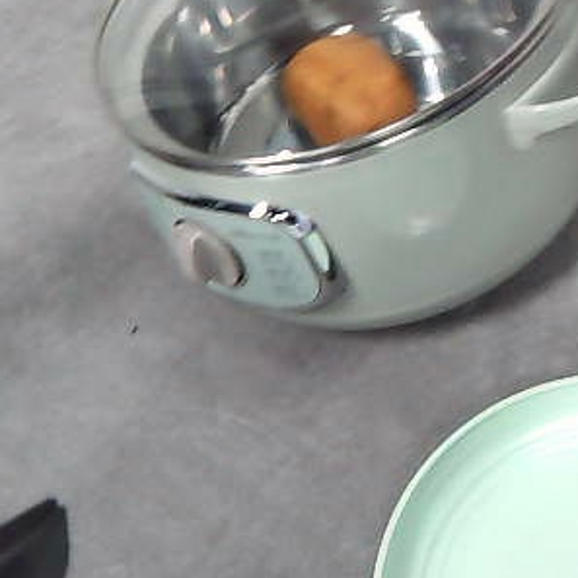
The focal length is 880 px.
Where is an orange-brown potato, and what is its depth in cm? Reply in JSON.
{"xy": [347, 88], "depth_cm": 44.4}
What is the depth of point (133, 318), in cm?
52.6
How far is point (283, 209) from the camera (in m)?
0.38
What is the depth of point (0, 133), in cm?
68.7
